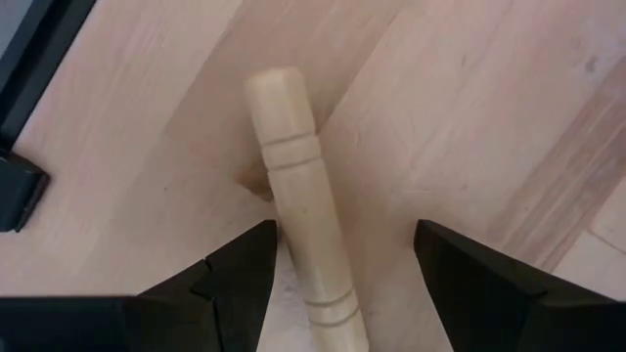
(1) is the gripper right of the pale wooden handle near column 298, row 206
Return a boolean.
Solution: True
